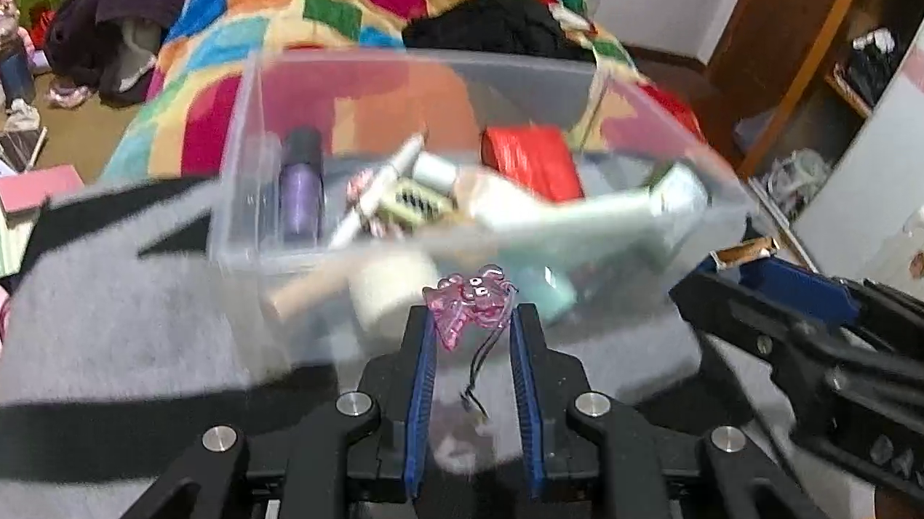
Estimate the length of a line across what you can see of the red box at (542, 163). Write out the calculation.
Real size ≈ 5.8 cm
Opposite edges: (487, 167), (574, 162)
Size in the image = √((574 − 487)² + (167 − 162)²) = 87 px
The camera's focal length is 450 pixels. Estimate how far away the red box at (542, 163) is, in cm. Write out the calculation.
Depth = focal length × real size ÷ size in the image = 450 × 5.8 ÷ 87 = 30.0 cm
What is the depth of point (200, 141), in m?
0.346
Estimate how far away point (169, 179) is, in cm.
23.8
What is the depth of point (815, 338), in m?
0.089
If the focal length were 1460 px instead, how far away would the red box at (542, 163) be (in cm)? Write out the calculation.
Depth = focal length × real size ÷ size in the image = 1460 × 5.8 ÷ 87 = 97.3 cm
